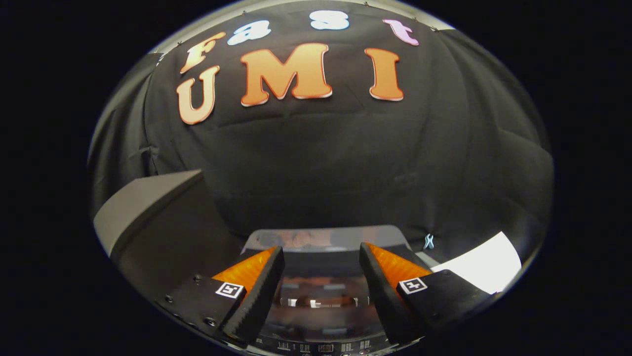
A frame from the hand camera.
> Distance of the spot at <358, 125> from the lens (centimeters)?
~61 centimeters
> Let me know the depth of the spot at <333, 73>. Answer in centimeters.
~50 centimeters
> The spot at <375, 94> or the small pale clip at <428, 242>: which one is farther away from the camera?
The small pale clip at <428, 242>
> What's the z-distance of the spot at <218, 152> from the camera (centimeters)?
~63 centimeters
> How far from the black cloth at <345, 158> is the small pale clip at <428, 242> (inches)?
~42 inches
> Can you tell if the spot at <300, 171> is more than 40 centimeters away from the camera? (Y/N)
Y
